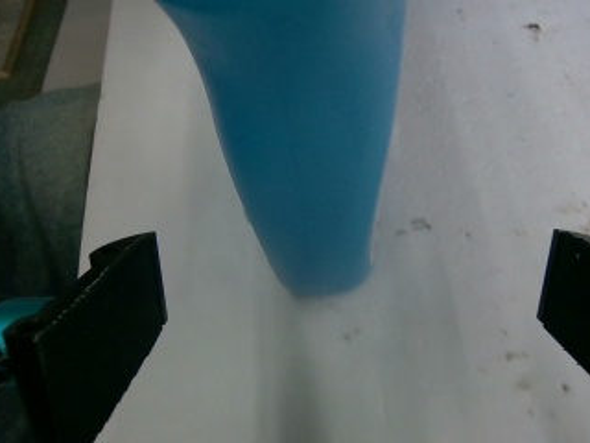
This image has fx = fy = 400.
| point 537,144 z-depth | 19.2 centimetres. |
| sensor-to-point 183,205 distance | 20.1 centimetres. |
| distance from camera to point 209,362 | 16.7 centimetres. |
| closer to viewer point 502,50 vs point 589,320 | Point 589,320. |
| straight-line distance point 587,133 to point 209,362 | 20.7 centimetres. |
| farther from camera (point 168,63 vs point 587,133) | Point 168,63. |
